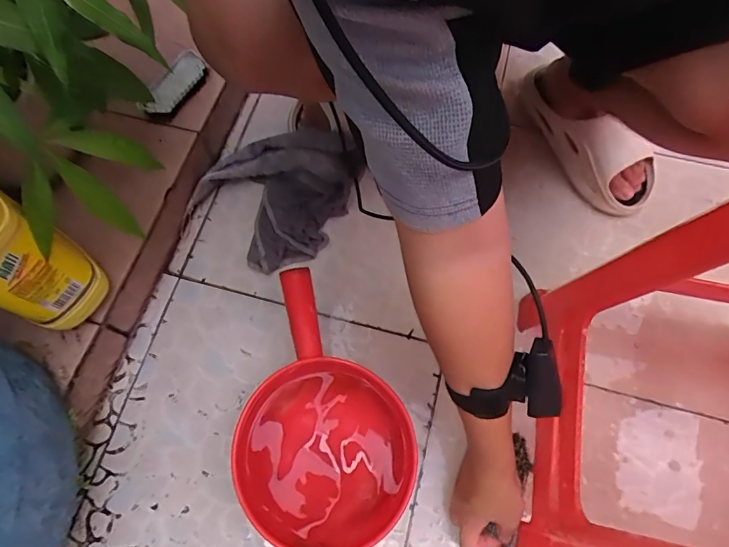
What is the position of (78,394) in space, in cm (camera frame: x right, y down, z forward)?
(-36.1, 15.2, 58.1)

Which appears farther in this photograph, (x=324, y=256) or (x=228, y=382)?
(x=324, y=256)

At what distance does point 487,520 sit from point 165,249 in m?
0.541

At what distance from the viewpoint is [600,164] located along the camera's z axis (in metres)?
0.662

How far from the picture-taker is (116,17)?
0.412 metres

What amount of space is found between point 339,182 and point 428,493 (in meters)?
0.433

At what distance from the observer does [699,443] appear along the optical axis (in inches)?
22.63

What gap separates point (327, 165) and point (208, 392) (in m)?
0.355

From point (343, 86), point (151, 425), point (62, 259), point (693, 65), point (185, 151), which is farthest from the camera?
point (185, 151)

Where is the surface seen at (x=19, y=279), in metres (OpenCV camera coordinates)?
(-0.325, 0.006, 0.434)

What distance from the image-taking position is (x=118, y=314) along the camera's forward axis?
1.955 feet

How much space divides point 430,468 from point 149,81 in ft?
2.020

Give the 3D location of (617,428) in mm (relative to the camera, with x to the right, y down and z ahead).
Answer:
(330, 202, 601)

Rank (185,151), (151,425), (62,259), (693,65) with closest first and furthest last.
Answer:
(693,65), (62,259), (151,425), (185,151)

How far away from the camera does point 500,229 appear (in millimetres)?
358

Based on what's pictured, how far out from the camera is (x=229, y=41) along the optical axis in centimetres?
35.2

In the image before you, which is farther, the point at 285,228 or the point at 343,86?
the point at 285,228

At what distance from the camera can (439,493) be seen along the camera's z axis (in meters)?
0.571

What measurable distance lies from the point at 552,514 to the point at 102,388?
21.83 inches

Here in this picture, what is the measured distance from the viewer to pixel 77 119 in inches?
18.04

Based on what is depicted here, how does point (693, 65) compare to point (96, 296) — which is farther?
point (96, 296)

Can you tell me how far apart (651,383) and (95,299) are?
2.346 ft

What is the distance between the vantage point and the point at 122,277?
58.1 cm
